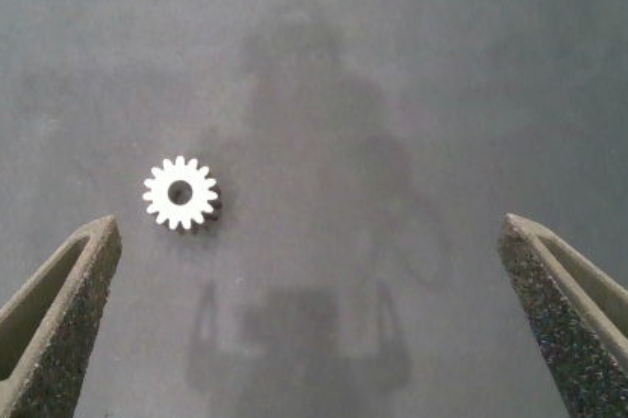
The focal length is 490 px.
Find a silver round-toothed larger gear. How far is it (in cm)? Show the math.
Position in the image: (182, 194)
Edges: (173, 160), (190, 231)
Size in pixels = sqrt((190 - 173)^2 + (231 - 160)^2) = 73 px
Actual size ≈ 4.1 cm
Depth = focal length * actual size / size in pixels = 490 * 4.1 / 73 = 27.5 cm
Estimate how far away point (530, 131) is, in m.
0.303
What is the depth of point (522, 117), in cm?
30.4
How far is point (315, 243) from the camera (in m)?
0.301
